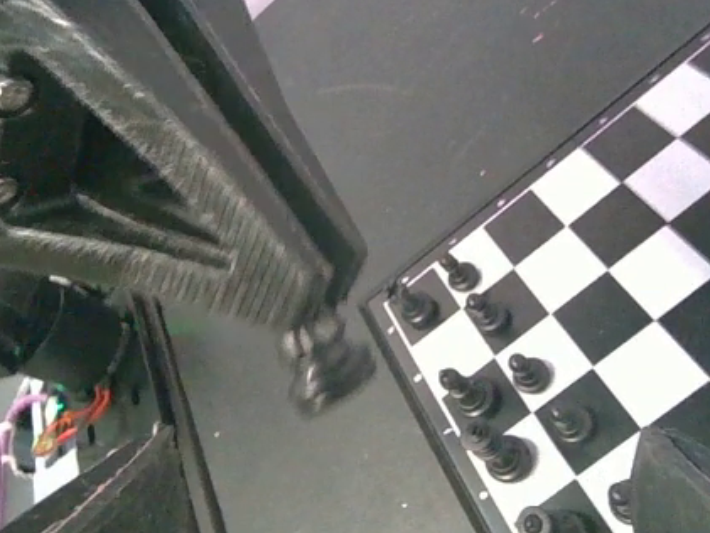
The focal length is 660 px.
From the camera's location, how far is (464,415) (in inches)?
11.37

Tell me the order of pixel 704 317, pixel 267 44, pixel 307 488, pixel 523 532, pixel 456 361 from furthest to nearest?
1. pixel 267 44
2. pixel 307 488
3. pixel 456 361
4. pixel 704 317
5. pixel 523 532

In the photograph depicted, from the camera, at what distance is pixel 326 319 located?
0.118m

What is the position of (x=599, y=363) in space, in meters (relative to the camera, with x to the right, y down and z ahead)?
(0.101, 0.040, 0.268)

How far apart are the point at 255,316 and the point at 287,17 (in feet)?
1.658

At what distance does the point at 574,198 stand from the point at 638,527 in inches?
9.38

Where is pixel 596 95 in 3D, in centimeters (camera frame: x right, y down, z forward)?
(13.1, -9.3, 34.8)

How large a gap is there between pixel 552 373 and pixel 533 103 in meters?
0.168

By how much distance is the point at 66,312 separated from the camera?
0.417 m

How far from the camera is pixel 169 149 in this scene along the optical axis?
0.358 feet

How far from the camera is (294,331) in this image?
118mm

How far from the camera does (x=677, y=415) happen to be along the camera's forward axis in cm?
24.3

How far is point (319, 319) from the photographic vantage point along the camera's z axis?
0.118 metres

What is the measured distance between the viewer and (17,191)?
0.130m

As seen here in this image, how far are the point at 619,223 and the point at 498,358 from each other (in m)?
0.082

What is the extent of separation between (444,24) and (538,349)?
10.27 inches

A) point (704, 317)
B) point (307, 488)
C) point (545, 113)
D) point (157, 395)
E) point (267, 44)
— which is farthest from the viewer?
point (267, 44)

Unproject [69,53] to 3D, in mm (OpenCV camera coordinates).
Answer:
(-46, -34, 106)

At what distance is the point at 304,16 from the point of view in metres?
0.555

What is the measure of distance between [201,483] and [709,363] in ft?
0.886

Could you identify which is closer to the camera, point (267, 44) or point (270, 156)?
point (270, 156)

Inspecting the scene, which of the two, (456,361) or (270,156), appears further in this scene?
(456,361)

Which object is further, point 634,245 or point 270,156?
point 634,245
